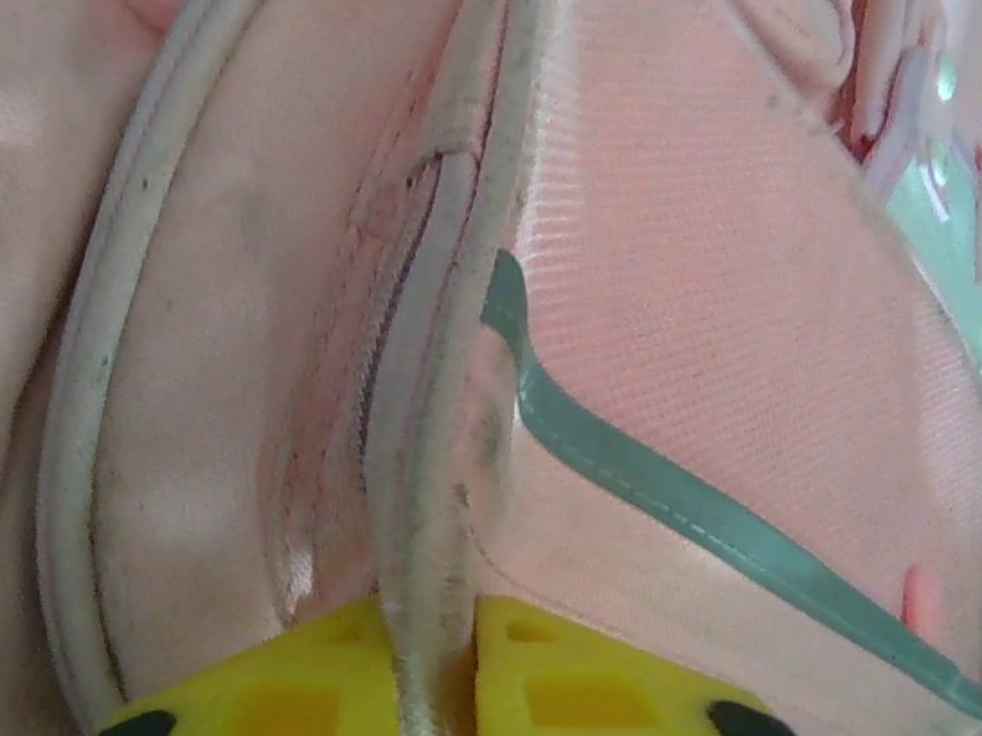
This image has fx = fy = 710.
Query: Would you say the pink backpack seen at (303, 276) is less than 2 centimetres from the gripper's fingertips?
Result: No
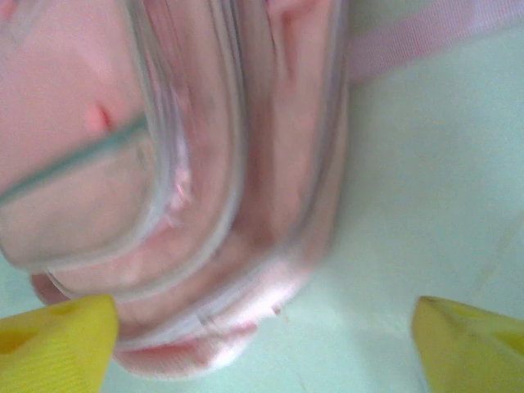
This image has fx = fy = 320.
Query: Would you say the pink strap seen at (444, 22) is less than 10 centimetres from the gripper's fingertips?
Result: No
